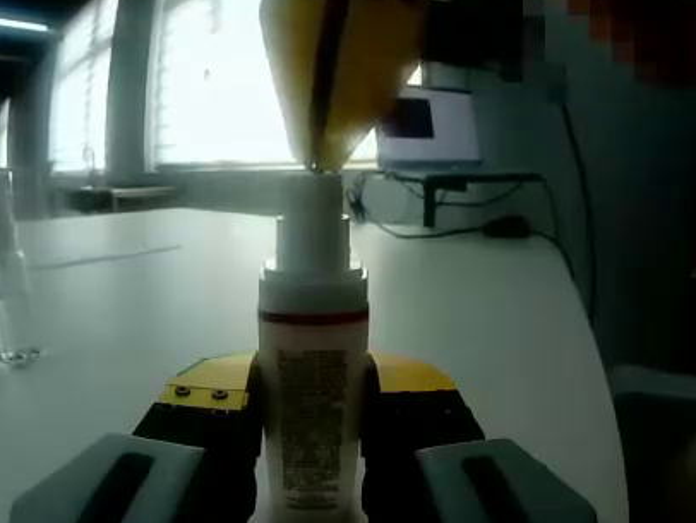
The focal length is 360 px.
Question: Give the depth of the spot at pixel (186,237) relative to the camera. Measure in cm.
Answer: 65cm

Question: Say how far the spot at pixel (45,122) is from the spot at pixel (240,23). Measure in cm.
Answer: 302cm

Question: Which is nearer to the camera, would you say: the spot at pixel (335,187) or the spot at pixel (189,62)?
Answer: the spot at pixel (335,187)

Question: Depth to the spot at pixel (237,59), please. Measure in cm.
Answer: 159cm

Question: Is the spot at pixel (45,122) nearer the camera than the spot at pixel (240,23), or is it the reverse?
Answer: the spot at pixel (240,23)

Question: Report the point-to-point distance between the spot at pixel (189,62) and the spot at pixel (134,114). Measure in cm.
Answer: 60cm

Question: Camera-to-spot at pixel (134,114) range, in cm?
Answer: 199cm

